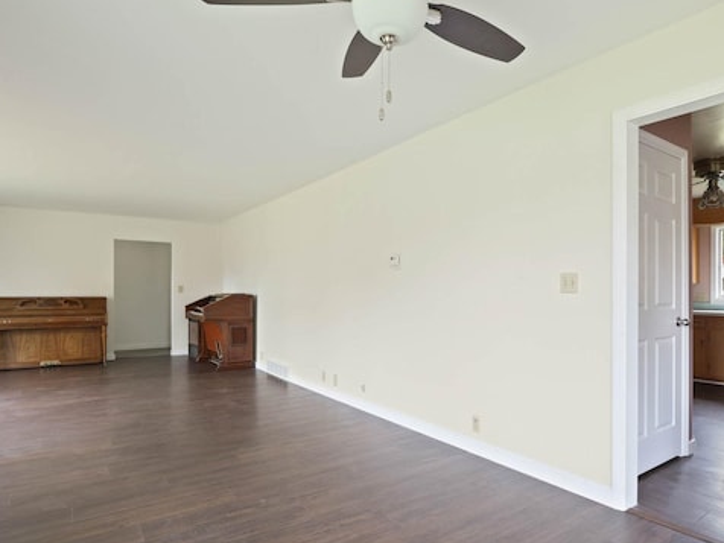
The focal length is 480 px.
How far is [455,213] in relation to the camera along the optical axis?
134 inches

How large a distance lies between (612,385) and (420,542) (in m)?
1.24

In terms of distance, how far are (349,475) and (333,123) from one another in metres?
2.44

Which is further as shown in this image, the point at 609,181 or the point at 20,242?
the point at 20,242

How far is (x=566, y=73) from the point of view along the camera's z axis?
266cm

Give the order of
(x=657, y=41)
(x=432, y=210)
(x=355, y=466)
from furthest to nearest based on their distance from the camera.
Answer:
(x=432, y=210) → (x=355, y=466) → (x=657, y=41)

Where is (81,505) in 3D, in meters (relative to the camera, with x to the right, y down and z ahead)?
(-1.46, 1.23, 2.60)

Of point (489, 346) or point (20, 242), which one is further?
point (20, 242)

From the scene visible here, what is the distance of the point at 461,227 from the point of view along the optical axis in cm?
335

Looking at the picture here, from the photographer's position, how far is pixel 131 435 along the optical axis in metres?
3.81

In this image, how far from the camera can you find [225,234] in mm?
8726

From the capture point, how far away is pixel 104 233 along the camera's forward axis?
8039 mm

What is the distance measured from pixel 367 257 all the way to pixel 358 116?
141cm

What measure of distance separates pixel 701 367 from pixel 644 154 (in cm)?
417

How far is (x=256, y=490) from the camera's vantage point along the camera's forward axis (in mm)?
2720

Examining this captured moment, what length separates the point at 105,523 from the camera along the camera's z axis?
2391 millimetres

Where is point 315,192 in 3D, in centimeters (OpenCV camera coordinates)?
(-51, -89, 547)

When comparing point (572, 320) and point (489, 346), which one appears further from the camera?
point (489, 346)

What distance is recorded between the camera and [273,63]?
267cm

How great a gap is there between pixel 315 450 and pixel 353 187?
2495 millimetres

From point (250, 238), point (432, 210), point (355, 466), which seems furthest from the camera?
point (250, 238)

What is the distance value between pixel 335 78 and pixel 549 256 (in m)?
1.62

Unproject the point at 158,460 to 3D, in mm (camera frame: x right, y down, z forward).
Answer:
(-1337, 1256, 3262)
